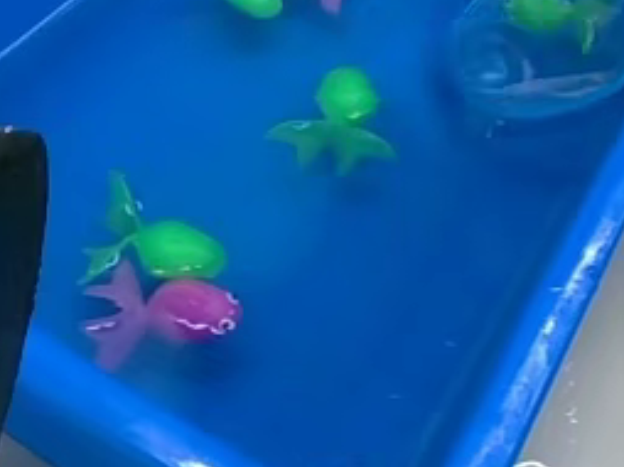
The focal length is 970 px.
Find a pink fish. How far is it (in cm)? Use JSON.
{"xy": [185, 313], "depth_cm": 23.5}
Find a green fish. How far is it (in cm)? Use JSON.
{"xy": [347, 99], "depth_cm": 29.2}
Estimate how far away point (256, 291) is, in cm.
25.7
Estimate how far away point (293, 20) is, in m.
0.325
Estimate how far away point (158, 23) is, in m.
0.314
